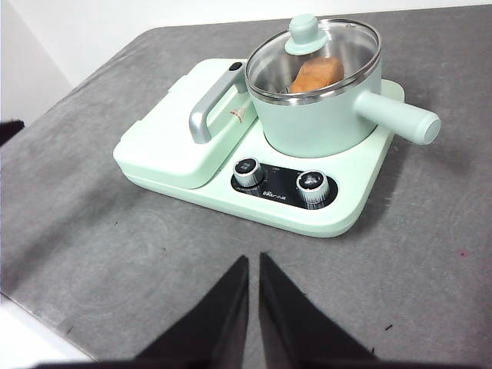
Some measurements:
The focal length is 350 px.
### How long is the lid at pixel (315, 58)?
Roughly 15.5 centimetres.

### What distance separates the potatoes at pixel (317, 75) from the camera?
It's roughly 38.2 centimetres from the lens.

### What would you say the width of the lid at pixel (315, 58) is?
About 9.3 centimetres, judging by the image.

